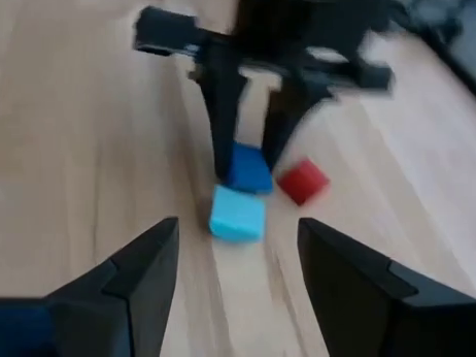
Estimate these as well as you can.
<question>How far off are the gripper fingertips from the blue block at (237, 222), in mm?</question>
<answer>approximately 107 mm</answer>
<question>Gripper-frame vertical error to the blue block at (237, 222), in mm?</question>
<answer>down by 50 mm</answer>
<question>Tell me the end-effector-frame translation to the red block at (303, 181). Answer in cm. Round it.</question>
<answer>right by 7 cm; down by 4 cm; forward by 15 cm</answer>
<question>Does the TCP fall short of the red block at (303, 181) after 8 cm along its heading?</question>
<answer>yes</answer>
